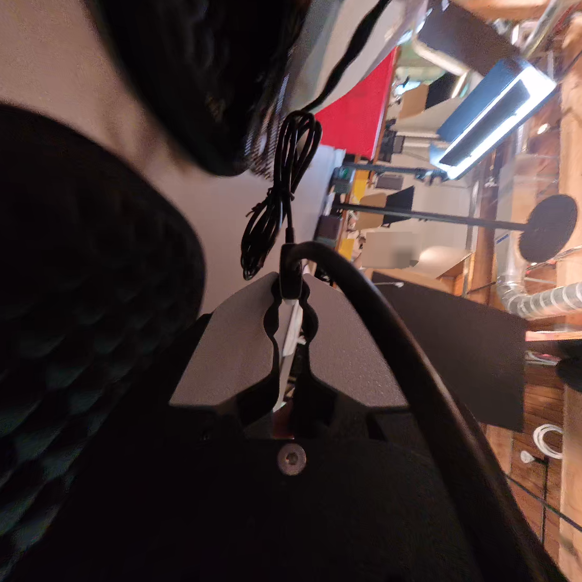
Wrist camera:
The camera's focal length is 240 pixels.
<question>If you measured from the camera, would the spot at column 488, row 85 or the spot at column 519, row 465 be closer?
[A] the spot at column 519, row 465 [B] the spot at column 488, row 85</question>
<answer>[B]</answer>
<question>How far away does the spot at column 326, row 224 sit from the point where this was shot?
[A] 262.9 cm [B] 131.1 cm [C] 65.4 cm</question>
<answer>[C]</answer>
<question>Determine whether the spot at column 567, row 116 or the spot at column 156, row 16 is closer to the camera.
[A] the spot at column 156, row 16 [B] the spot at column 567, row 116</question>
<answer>[A]</answer>
